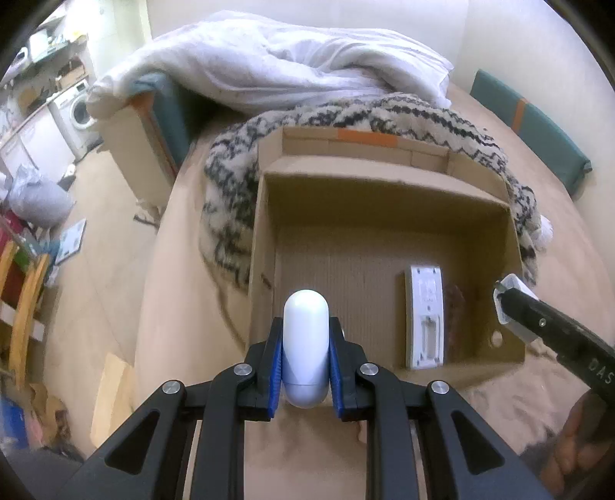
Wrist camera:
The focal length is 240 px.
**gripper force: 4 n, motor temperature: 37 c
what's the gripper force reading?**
4 n

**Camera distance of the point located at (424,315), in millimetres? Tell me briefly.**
249 millimeters or so.

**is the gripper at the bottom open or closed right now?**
it's closed around a smooth white object.

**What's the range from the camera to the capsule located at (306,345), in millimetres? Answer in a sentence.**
I'd say 95 millimeters.

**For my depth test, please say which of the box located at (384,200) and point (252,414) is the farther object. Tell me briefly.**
the box located at (384,200)

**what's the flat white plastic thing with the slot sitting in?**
the open cardboard box

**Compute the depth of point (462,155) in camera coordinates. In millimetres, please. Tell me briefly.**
Around 297 millimeters.

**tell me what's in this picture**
a black gripper holds a smooth white rounded object near an open cardboard box on a beige-covered surface, with bunched-up bedding behind it and a cluttered room off to the left.

